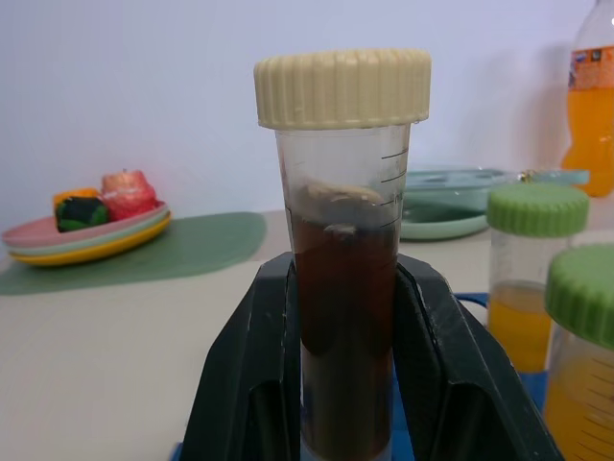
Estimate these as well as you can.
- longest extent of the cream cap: 31 mm
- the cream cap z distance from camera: 62 mm
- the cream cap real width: 12 mm
